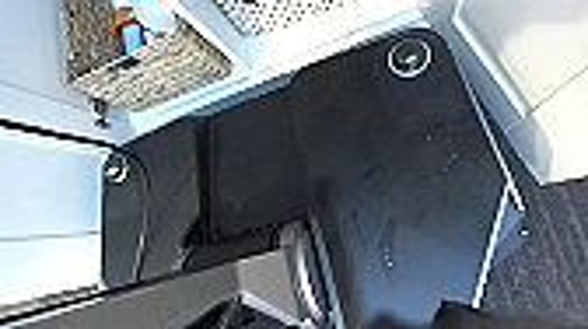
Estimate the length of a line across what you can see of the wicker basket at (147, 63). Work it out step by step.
Real size ≈ 33.1 cm
Endpoints: (68, 40), (209, 81)
Apparent size = √((209 - 68)² + (81 - 40)²) = 147 px
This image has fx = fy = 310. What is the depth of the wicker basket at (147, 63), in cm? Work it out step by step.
Distance from the camera = focal length × real size / apparent size = 310 × 33.1 / 147 = 69.8 cm
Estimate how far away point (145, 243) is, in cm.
51.8
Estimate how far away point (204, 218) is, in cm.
49.2
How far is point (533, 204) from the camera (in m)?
0.575
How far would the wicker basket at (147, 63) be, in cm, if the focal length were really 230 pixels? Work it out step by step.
Distance from the camera = focal length × real size / apparent size = 230 × 33.1 / 147 = 51.8 cm
